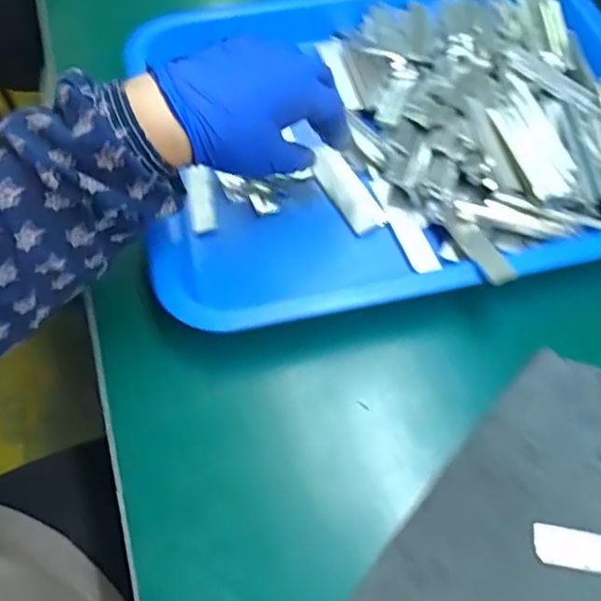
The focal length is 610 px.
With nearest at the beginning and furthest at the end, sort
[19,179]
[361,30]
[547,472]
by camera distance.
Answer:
[19,179], [547,472], [361,30]

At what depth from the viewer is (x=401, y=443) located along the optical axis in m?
0.35

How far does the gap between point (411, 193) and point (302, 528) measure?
0.23 metres

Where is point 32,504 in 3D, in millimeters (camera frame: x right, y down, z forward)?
(-201, 153, 465)

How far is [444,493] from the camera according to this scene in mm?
332

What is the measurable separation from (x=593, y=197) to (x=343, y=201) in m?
0.17

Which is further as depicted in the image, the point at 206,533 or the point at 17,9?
the point at 17,9

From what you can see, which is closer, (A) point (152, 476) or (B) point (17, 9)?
(A) point (152, 476)

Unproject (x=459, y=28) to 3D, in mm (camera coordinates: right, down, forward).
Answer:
(127, -217, 481)

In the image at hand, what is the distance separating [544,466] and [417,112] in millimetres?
257

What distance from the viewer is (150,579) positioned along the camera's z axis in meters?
0.32

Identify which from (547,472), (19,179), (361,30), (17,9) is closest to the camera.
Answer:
(19,179)

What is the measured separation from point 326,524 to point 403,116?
11.24 inches

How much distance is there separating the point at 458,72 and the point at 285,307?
0.793 feet

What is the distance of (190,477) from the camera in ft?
1.13

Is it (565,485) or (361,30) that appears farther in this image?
(361,30)

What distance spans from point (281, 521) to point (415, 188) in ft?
0.76

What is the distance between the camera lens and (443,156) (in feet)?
1.41

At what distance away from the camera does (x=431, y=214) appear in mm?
423

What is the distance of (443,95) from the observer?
1.458ft

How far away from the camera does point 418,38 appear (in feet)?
1.61

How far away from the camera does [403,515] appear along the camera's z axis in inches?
12.91

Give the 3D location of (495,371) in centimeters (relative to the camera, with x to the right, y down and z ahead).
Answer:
(11.7, 4.2, 36.5)
